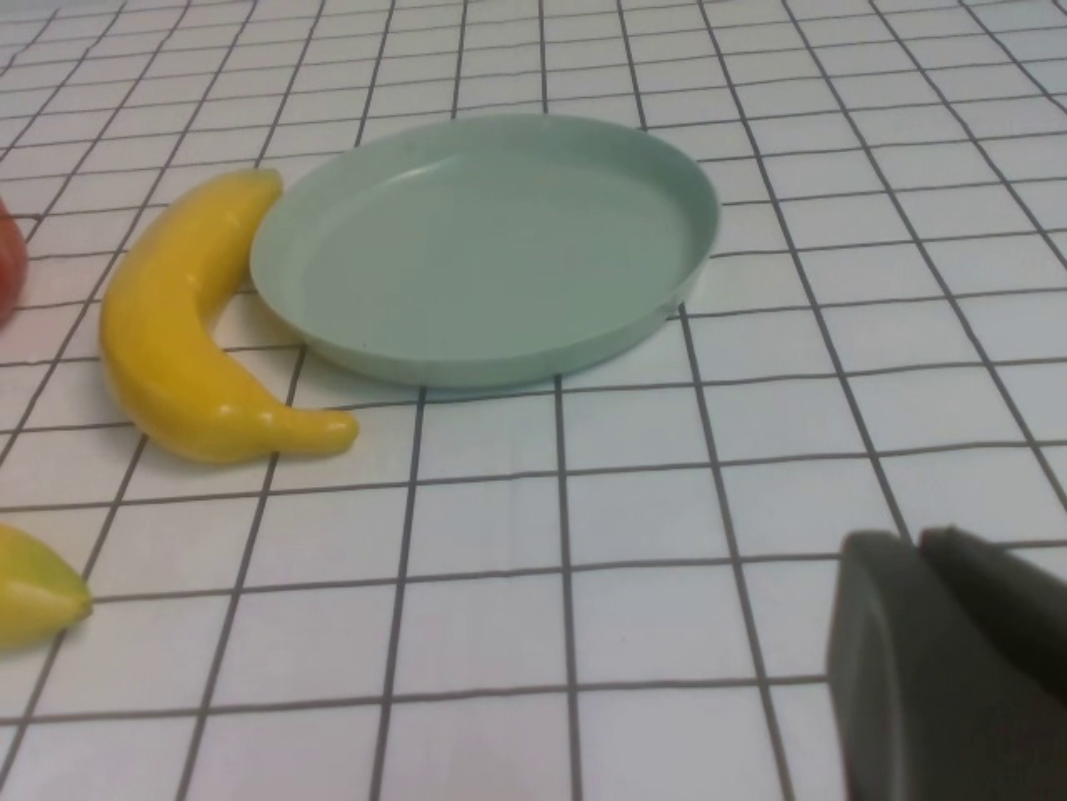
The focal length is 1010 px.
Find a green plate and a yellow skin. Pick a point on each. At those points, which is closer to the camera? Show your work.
Green plate: pixel (487, 251), depth ≈ 43.0 cm
Yellow skin: pixel (184, 391), depth ≈ 33.3 cm
Compare the depths: 33.3 < 43.0
Answer: yellow skin
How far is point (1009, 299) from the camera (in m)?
0.379
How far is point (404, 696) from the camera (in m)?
0.268
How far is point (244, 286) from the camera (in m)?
0.425
